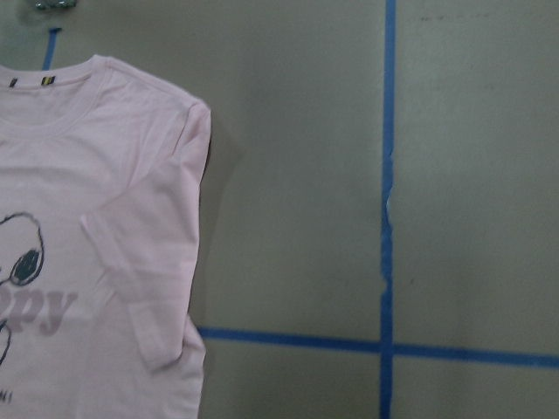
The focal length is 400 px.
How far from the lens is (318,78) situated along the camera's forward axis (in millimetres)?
413

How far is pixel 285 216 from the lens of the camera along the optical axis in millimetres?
383

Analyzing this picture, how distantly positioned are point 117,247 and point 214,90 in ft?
0.631

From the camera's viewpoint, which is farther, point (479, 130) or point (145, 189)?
point (145, 189)

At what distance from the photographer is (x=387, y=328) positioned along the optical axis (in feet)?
1.116

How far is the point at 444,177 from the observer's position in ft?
1.192

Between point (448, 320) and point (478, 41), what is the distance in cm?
26.6

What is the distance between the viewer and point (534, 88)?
1.210 feet

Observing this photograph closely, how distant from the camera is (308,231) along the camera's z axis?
0.374m

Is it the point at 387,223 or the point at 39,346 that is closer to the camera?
the point at 387,223

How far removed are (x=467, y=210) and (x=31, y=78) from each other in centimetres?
50.8

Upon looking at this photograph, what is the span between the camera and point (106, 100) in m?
0.456

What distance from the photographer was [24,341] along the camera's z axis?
1.305 ft

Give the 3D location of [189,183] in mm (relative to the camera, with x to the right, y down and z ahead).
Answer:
(-92, -25, 409)

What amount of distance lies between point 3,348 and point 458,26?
1.817 ft

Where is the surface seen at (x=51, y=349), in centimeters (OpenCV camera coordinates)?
(-22.2, 13.7, 39.0)

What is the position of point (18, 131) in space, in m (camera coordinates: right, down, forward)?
(-0.305, -0.090, 0.468)

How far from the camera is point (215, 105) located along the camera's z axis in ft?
1.407

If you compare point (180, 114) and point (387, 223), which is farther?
point (180, 114)

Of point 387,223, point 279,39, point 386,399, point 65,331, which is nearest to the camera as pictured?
point 386,399

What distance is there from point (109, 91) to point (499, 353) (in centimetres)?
46.5

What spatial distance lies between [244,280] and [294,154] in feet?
0.431

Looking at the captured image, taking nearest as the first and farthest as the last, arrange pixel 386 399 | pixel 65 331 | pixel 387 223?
1. pixel 386 399
2. pixel 387 223
3. pixel 65 331
